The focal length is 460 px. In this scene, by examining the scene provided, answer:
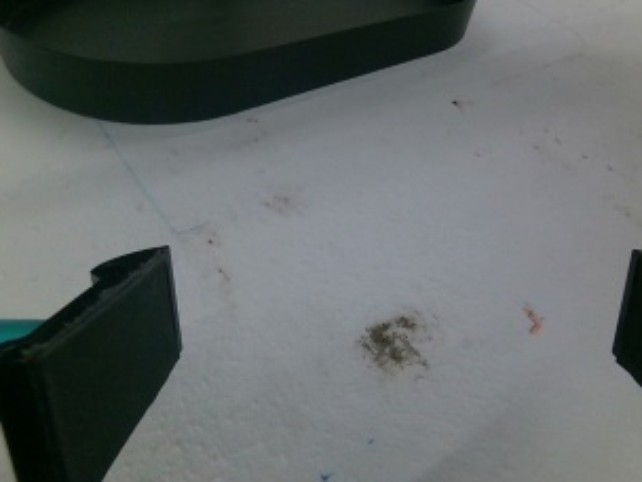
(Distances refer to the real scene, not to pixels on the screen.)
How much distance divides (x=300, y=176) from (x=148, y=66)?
75 millimetres

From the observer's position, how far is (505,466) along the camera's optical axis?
0.132 m

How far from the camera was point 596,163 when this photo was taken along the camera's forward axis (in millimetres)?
235

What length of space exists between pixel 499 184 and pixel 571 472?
12.7 cm

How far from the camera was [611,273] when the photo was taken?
0.607ft

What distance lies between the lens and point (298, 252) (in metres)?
0.174

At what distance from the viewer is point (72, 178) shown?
18.5 cm

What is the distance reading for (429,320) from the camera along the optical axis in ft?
0.528

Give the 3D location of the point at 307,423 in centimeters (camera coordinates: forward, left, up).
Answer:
(13.4, 0.4, -5.3)

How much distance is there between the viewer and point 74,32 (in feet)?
0.819

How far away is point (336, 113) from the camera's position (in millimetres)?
234

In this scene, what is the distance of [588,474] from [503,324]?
0.053 metres

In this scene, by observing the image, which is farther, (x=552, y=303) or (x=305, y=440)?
(x=552, y=303)

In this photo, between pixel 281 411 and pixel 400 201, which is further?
pixel 400 201

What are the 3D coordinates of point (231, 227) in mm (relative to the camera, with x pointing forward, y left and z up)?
(178, 34, 5)

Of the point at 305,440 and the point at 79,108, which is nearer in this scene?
the point at 305,440

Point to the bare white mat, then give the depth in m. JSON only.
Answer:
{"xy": [410, 231], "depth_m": 0.188}

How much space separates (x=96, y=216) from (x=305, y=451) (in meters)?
0.113
